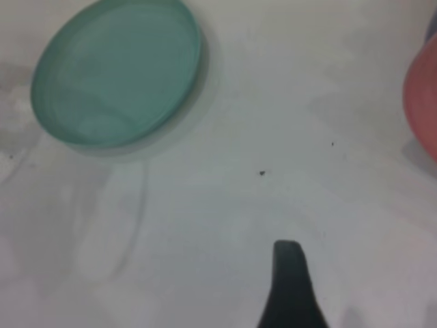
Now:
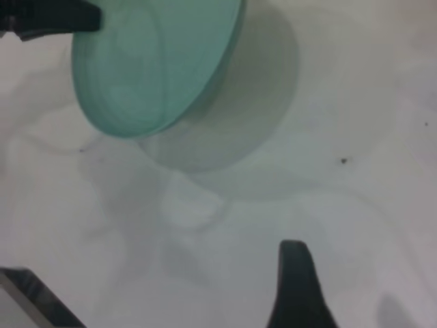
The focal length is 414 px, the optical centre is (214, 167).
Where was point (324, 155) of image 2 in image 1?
[246, 168]
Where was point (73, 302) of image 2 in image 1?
out of view
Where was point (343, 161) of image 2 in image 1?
[261, 173]
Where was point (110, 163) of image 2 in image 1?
[40, 170]
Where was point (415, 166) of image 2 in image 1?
[323, 179]
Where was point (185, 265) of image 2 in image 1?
[111, 271]
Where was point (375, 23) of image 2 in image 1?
[294, 51]
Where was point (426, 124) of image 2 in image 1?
[333, 142]
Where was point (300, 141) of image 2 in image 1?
[226, 154]
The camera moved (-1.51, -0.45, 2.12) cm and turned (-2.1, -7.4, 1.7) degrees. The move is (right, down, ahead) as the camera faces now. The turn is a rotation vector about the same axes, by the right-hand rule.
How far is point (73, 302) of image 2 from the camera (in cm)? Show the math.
Match in image 1: out of view, so can't triangulate
Depth by eye ≈ 41.2 cm
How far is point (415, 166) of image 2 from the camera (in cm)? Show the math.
Match in image 1: (323, 179)
Lens distortion: small
With the camera's turn undone = (323, 179) rotated by (2.1, 7.4, -1.7) degrees = (383, 160)
Shift in x = 383 - 415 = -32 px
Pixels from centre = 383 - 214 = 169 px
Depth = (focal length × move right - pixels from centre × move ahead) / shift = (414 × (-1.51) - 169 × 2.12) / (-32) = (-625.14 - 358.28) / (-32) = -983.42 / (-32) = 30.7 cm
